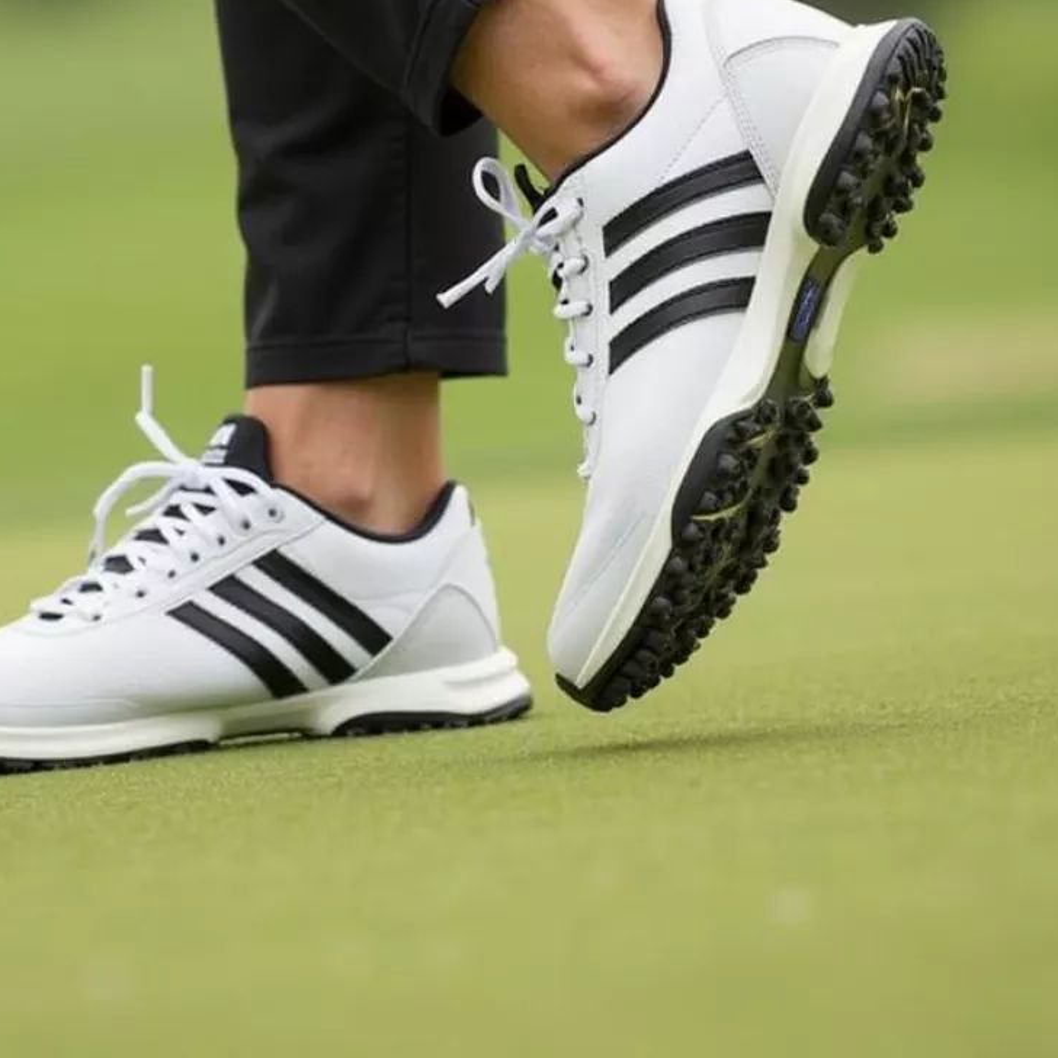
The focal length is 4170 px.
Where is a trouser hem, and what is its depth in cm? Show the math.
Location: (372, 358)
Opposite edges: (247, 364), (505, 353)
Span in the image = sqrt((505 - 247)^2 + (364 - 353)^2) = 258 px
True span ≈ 11.3 cm
Depth = focal length * true span / span in the image = 4170 * 11.3 / 258 = 182.6 cm
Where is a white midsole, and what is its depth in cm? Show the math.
Location: (760, 316)
Opposite edges: (587, 682), (879, 22)
Span in the image = sqrt((879 - 587)^2 + (682 - 22)^2) = 722 px
True span ≈ 27.4 cm
Depth = focal length * true span / span in the image = 4170 * 27.4 / 722 = 158.3 cm
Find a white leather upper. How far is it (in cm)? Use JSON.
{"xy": [182, 657], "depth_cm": 178.2}
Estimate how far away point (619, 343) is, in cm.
162.3
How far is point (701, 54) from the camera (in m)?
1.613
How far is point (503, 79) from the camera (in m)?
1.607
